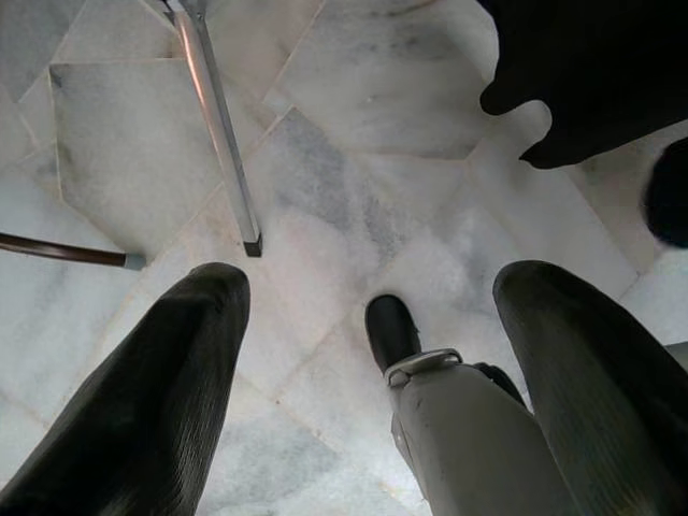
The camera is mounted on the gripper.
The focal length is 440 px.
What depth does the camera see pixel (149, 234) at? 644 mm or so.
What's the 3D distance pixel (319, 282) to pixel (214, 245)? roughly 165 mm
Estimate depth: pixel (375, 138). Depth: 638 mm.
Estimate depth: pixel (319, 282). About 641 mm.
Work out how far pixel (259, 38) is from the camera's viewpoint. Roughly 638 mm.
